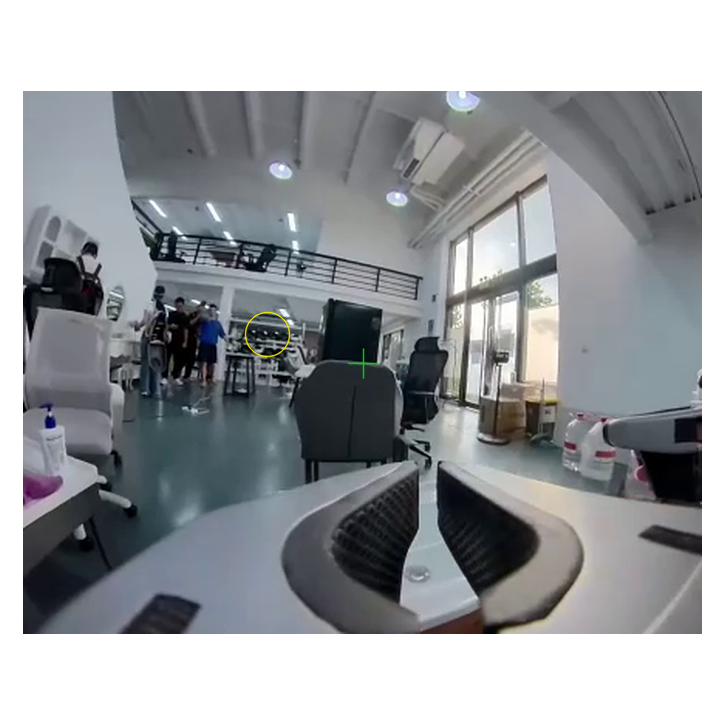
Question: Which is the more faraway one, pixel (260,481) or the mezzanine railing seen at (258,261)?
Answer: The mezzanine railing seen at (258,261) sits farther back.

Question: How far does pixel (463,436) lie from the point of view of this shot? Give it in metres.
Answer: Maybe 2.63 m.

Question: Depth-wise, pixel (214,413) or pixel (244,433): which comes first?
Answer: Pixel (244,433) sits closer.

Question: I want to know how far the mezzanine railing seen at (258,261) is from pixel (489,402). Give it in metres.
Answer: ~6.26 m

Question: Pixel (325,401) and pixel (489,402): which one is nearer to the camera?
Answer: Pixel (325,401) is nearer.

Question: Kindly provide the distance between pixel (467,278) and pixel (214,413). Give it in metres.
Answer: I get 5.29 m.

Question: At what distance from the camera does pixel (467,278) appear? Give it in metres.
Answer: It's about 4.71 m away.

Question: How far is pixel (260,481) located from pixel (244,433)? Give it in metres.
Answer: Best guess: 1.02 m.

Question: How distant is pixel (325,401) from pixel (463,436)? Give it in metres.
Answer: Best guess: 2.32 m.

